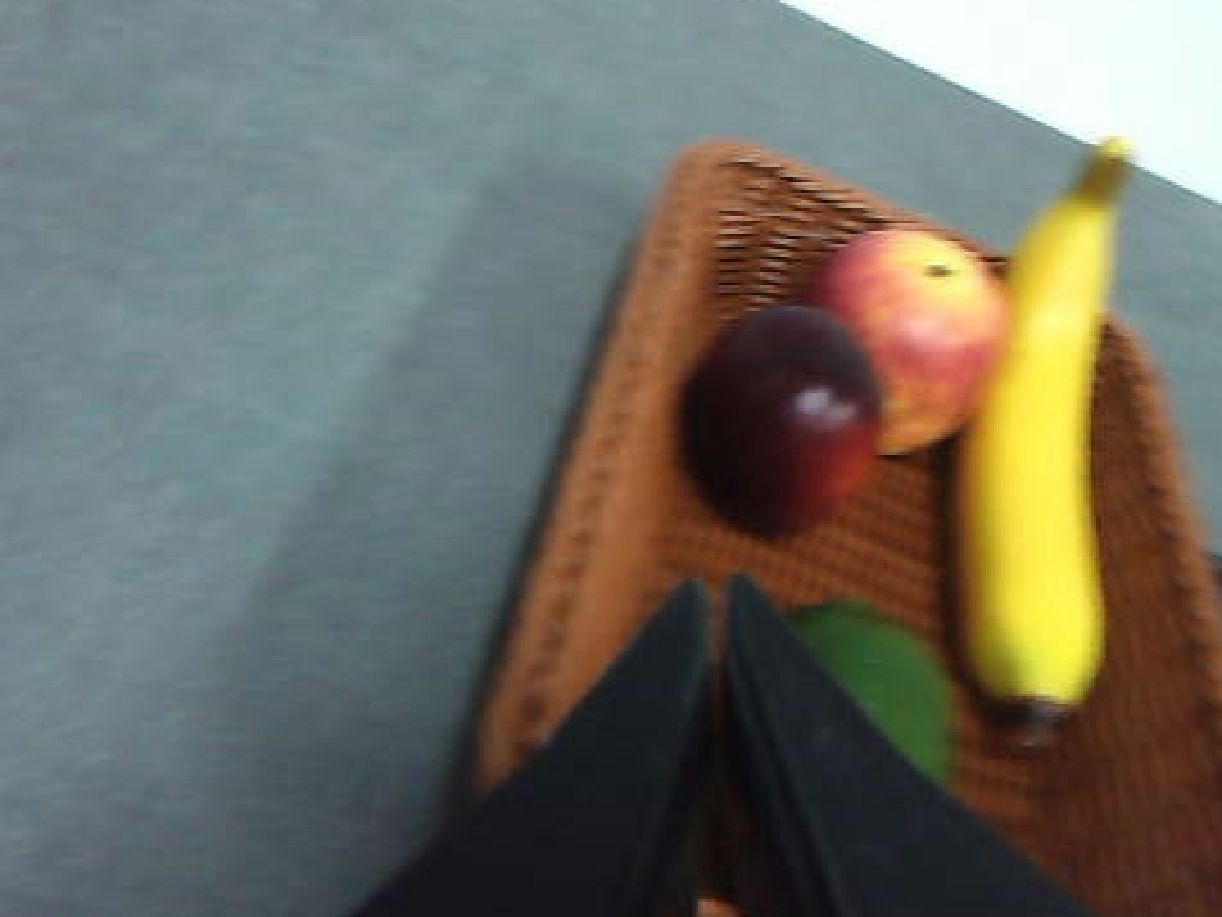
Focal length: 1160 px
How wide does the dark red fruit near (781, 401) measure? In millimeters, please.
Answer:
roughly 59 mm
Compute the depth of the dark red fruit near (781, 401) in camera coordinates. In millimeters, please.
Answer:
roughly 336 mm
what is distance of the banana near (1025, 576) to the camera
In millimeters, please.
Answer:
roughly 348 mm
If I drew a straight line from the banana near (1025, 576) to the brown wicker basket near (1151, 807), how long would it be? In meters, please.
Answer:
roughly 0.069 m
